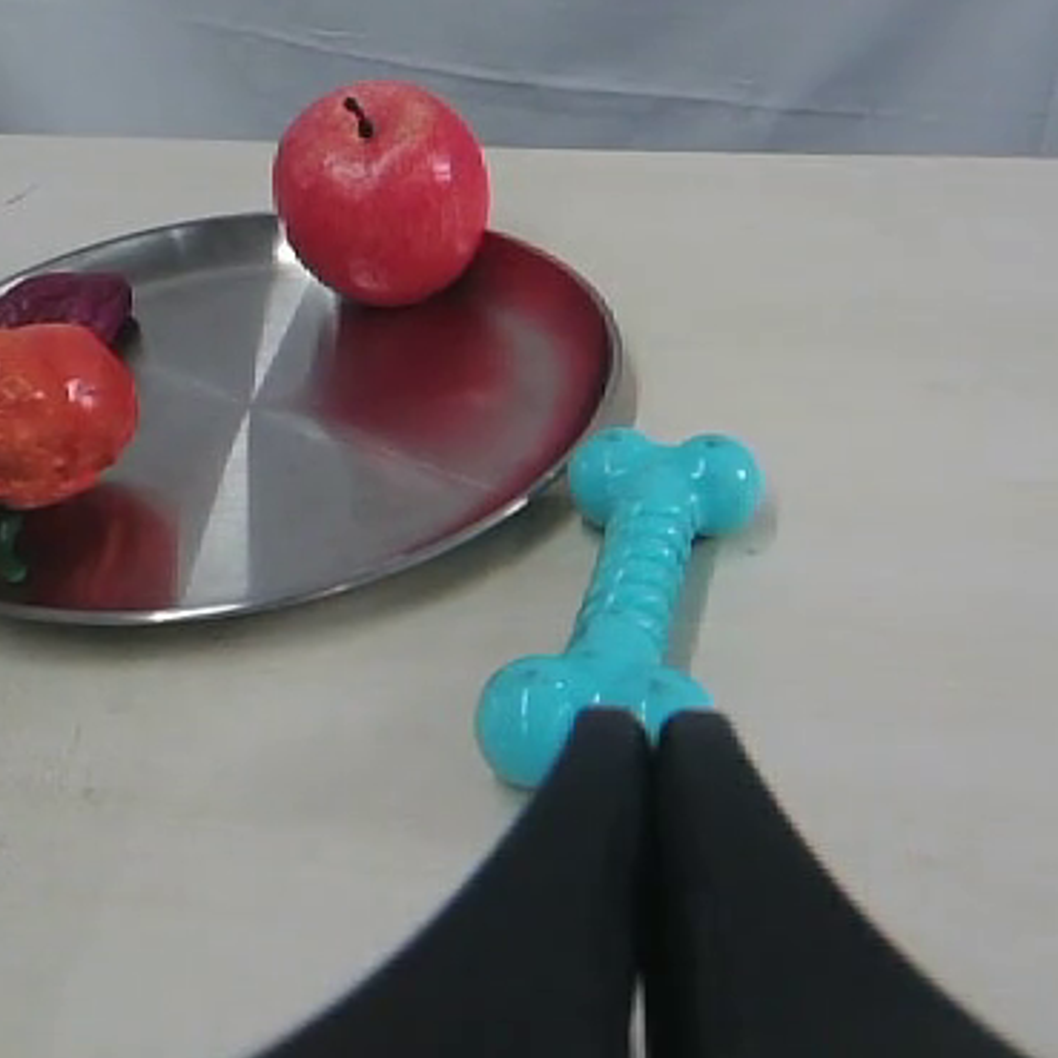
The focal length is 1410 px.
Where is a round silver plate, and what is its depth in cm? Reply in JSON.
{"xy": [325, 442], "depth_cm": 48.9}
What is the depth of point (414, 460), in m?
0.476
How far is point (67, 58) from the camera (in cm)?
111.0
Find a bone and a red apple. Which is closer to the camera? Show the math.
Bone: at (658, 500), depth: about 41.3 cm
Red apple: at (377, 170), depth: about 51.3 cm
Comparison: 41.3 < 51.3
Closer to the camera: bone
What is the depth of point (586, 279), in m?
0.587
